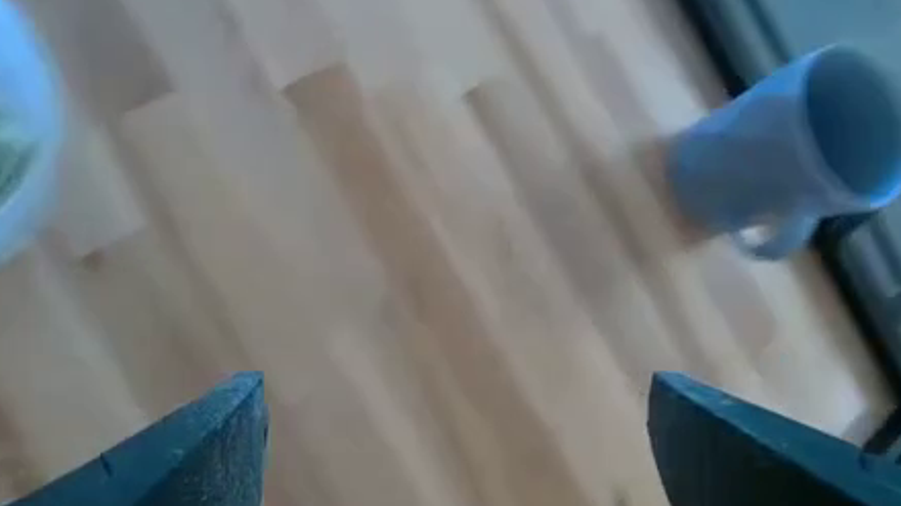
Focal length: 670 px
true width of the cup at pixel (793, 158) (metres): 0.078
